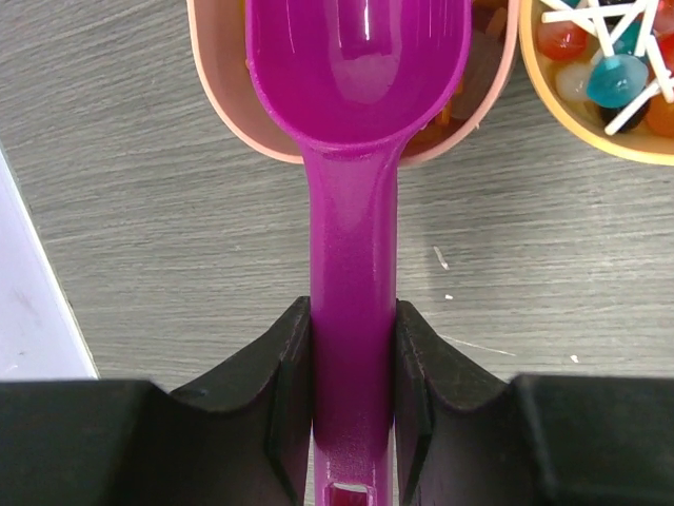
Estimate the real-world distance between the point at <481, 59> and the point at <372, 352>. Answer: 98mm.
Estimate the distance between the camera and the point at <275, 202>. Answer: 210mm.
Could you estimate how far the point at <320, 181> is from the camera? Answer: 117mm.
